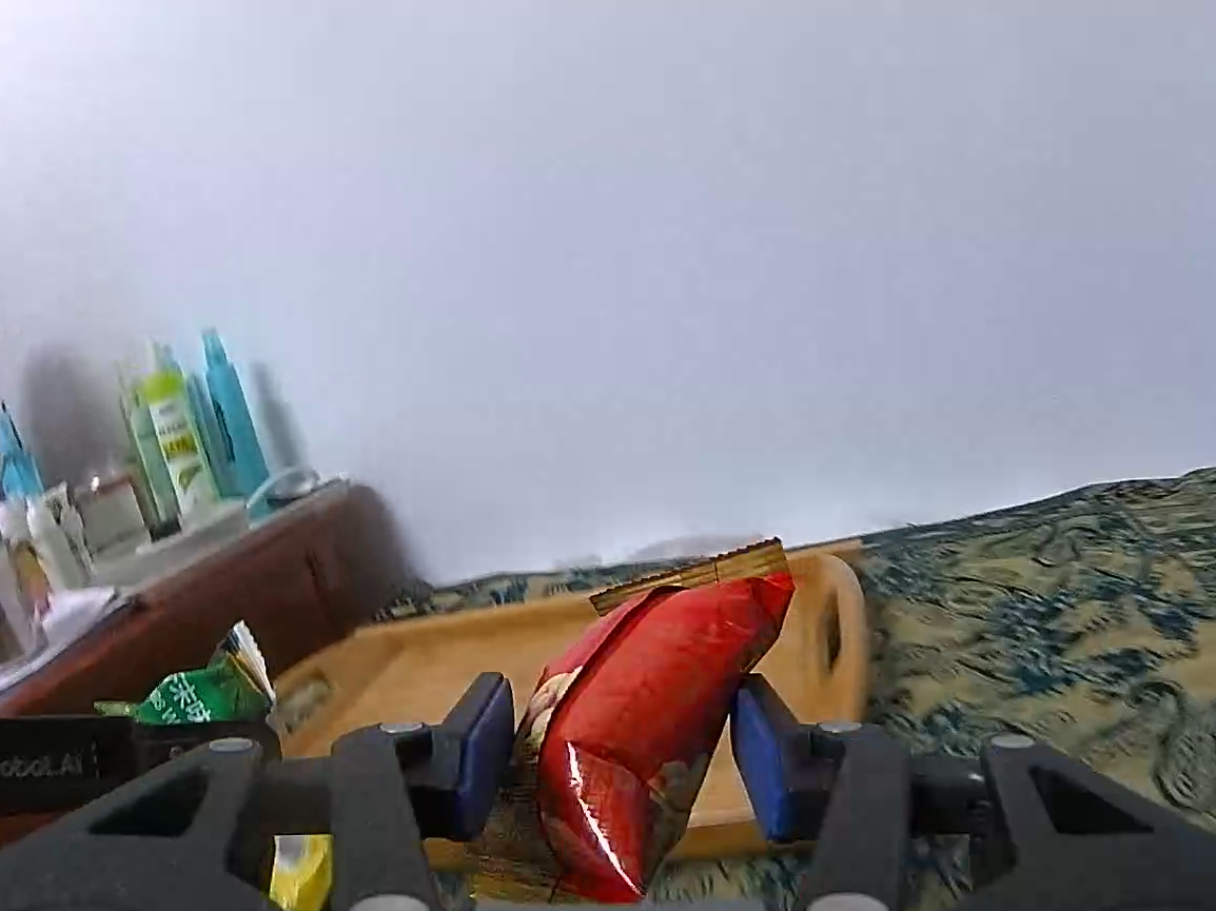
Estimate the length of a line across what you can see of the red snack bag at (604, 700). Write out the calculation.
Real size ≈ 3.3 cm
Opposite edges: (543, 671), (713, 753)
Apparent size = √((713 - 543)² + (753 - 671)²) = 189 px
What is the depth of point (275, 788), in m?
0.08
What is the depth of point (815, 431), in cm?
64.1
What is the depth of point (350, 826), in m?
0.07
